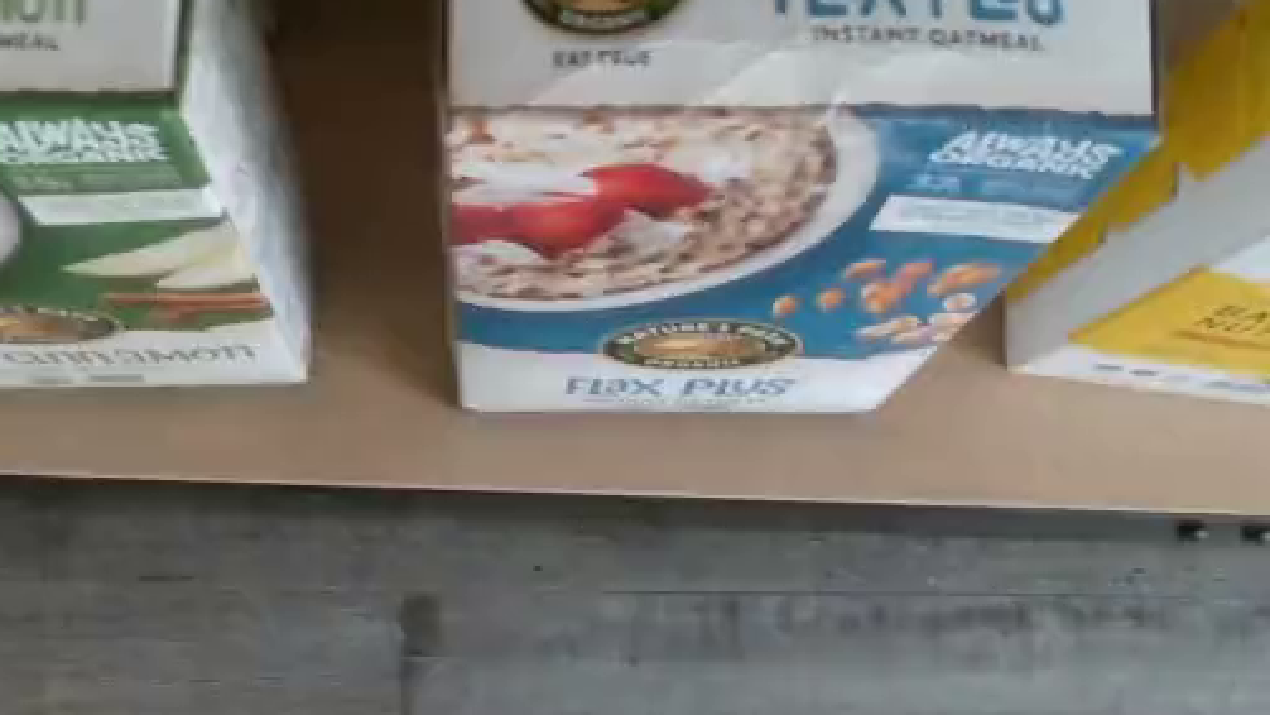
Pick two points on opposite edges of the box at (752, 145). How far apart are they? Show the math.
Physical size ≈ 12.1 cm
Opposite edges: (448, 145), (1147, 145)
Apparent size = 1147 − 448 = 699 px
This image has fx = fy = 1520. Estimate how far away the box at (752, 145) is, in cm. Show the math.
Distance from the camera = focal length × physical size / apparent size = 1520 × 12.1 / 699 = 26.3 cm
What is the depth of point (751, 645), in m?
0.531
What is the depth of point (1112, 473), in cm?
46.2
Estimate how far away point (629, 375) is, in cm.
40.3
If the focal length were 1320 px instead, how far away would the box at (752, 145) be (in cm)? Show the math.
Distance from the camera = focal length × physical size / apparent size = 1320 × 12.1 / 699 = 22.8 cm
